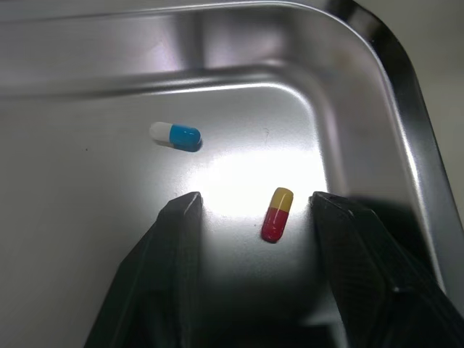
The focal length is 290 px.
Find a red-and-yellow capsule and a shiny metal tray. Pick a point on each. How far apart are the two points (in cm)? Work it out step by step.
Red-and-yellow capsule: at (277, 213), depth ≈ 10.0 cm
Shiny metal tray: at (406, 130), depth ≈ 8.7 cm
Difference across the image ≈ 4.7 cm
Depth difference = 10.0 − 8.7 = 1.3 cm
Total distance = √(difference across the image² + depth difference²) = √(4.7² + 1.3²) = 4.9 cm
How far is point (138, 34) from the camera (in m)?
0.103
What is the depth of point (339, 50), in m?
0.099
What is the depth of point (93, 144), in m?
0.112
